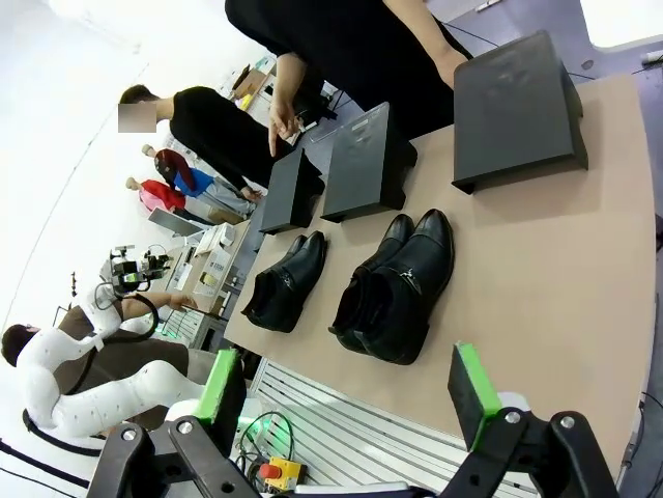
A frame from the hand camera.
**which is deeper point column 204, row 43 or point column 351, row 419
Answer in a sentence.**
Ranking point column 204, row 43 and point column 351, row 419 by depth, the farther comes out as point column 204, row 43.

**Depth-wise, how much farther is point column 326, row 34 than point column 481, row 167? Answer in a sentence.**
The difference in camera distance, point column 326, row 34 minus point column 481, row 167, is 10.9 inches.

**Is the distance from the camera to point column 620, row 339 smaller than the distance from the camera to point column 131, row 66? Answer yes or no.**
Yes.

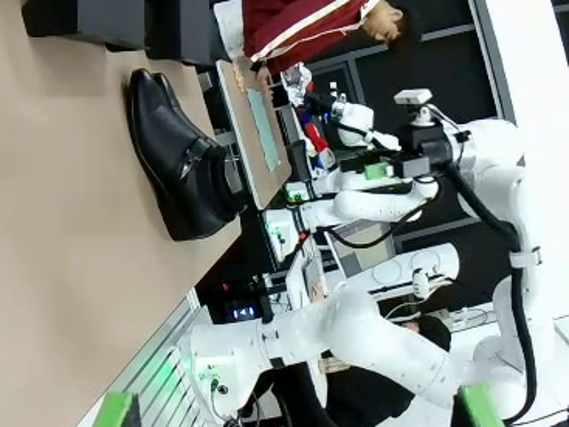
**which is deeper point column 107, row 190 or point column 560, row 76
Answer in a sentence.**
Ranking point column 107, row 190 and point column 560, row 76 by depth, the farther comes out as point column 560, row 76.

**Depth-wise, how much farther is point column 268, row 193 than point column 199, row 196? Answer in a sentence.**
The difference in camera distance, point column 268, row 193 minus point column 199, row 196, is 59.6 inches.

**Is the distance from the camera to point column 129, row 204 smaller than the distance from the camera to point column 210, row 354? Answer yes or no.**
Yes.

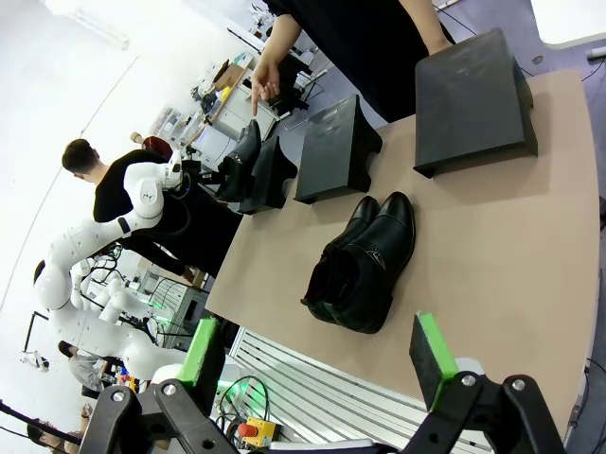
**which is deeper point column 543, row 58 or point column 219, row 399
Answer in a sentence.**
Ranking point column 543, row 58 and point column 219, row 399 by depth, the farther comes out as point column 543, row 58.

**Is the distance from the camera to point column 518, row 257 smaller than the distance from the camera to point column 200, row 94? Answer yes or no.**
Yes.

